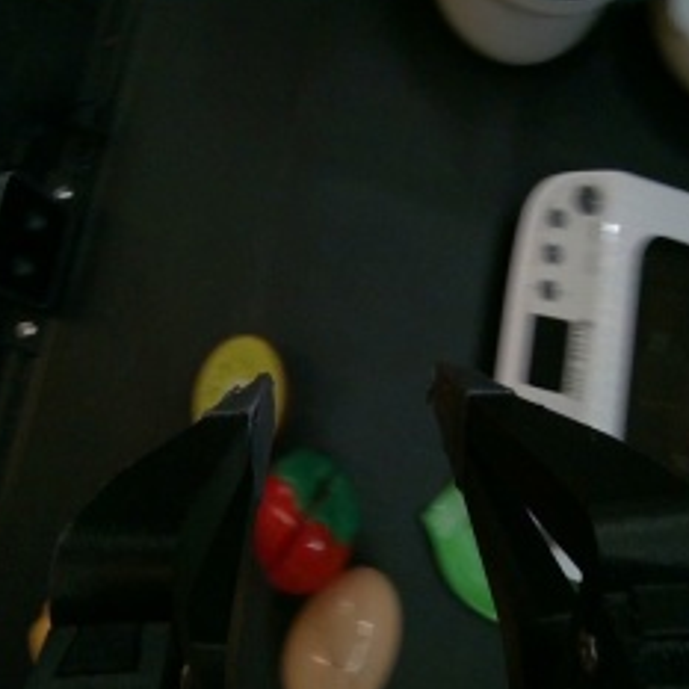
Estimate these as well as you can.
does the spot at 495,672 sit further than 15 in away from the lens
Answer yes or no.

no

What distance is the spot at 125,607 from the camera at?

2.4 in

What distance separates the spot at 652,536 from the spot at 31,119?

13.4 in

Out of the spot at 652,536 and the spot at 480,589, which one is the farther away?

the spot at 480,589

Estimate the distance that separates the spot at 480,589 and the spot at 125,607.

9.1 in

What depth would a depth sensor at the camera report for the spot at 31,119?

10.9 in

